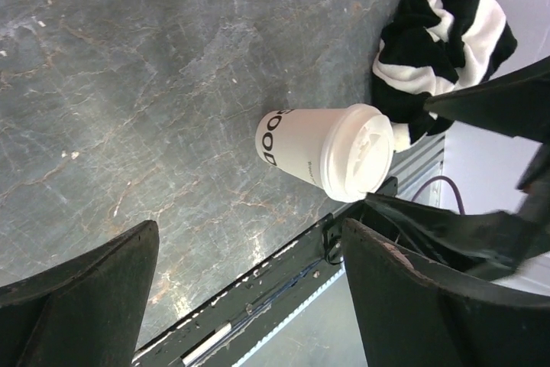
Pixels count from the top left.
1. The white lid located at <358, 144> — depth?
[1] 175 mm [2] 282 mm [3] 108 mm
2
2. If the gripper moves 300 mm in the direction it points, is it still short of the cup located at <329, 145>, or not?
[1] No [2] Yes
1
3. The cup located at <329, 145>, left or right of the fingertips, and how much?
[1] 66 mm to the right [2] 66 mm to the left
1
